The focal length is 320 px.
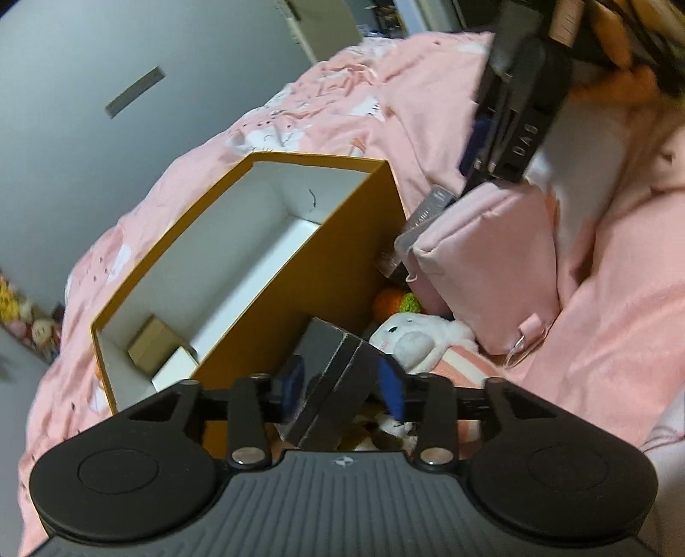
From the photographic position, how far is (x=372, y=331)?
283 millimetres

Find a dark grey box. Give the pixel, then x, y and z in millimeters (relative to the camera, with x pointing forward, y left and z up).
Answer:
(334, 373), at (158, 4, -48)

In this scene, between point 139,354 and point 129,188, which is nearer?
point 139,354

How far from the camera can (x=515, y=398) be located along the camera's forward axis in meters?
0.08

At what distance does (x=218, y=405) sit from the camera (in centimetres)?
8.8

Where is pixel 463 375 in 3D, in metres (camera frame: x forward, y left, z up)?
(0.163, -0.067, -0.054)

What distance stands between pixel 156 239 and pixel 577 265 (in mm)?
622

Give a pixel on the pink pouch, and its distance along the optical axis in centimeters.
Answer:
(493, 266), 18.7 centimeters

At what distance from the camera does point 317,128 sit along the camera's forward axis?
0.62 meters

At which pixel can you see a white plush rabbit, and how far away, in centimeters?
(416, 343), 18.9 centimeters

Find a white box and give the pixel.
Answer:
(173, 373)

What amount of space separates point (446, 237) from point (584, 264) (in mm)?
112

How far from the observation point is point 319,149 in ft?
1.95

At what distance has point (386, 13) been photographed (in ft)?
10.90

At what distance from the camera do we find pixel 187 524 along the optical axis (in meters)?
0.04

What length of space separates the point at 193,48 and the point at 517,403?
226.8 centimetres

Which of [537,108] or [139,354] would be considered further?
[139,354]

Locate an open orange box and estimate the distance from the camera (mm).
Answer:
[300, 274], 217 mm

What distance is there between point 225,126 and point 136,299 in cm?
187.4

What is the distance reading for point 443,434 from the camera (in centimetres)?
6.6

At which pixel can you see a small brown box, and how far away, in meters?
(150, 349), 0.310 meters

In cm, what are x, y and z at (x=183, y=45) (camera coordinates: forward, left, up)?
(142.8, 100.2, 147.5)

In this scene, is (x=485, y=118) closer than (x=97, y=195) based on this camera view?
Yes
